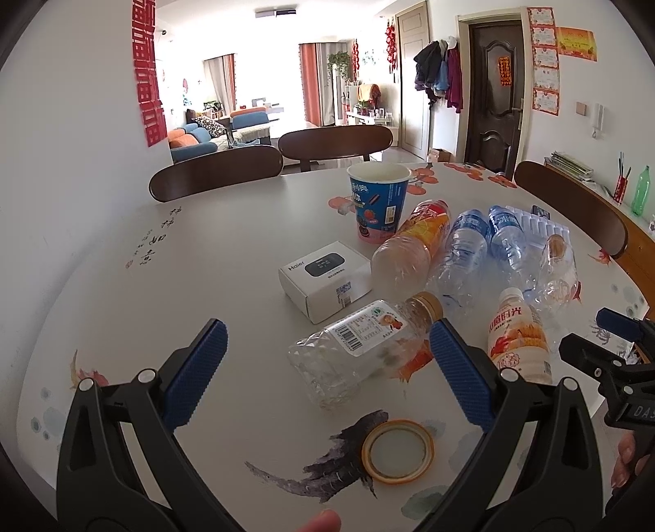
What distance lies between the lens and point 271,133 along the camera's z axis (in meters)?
4.032

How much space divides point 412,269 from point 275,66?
599.7 cm

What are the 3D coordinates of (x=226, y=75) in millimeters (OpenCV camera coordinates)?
(-2183, -3905, 4057)

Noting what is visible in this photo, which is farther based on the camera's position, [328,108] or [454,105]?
[328,108]

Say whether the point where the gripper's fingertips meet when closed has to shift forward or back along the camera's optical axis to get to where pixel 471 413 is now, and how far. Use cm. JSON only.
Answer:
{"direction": "back", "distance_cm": 6.5}

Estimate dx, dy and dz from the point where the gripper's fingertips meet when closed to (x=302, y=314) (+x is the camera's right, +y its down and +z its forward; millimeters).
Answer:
(-33, 35, 175)

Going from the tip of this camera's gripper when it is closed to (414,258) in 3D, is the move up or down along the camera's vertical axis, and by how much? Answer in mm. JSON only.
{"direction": "up", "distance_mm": 35}

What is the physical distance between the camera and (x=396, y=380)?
0.740ft

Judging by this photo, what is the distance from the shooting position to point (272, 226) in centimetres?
48.4

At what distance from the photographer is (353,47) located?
418.2cm

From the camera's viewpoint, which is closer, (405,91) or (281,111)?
(405,91)

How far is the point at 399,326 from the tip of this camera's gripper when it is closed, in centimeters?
9.7

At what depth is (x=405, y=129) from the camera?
12.001 feet

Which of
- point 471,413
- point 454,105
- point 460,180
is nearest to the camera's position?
point 471,413

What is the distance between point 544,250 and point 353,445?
1.245ft

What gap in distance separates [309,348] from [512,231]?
0.337 metres

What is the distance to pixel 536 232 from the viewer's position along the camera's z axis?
377mm

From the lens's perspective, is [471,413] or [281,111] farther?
[281,111]

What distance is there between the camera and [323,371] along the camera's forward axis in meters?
0.189

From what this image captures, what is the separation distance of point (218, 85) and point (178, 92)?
145.8cm

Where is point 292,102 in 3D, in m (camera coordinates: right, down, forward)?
(-0.824, -3.517, 4.956)

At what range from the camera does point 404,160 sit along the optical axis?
10.986 feet

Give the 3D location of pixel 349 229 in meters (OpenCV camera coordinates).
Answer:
(0.036, -0.052, 0.456)

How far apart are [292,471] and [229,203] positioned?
1.933 feet

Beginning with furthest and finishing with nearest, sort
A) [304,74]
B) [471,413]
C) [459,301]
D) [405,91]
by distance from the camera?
[304,74], [405,91], [459,301], [471,413]

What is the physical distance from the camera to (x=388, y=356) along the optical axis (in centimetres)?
24.0

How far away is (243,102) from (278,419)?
589.7 centimetres
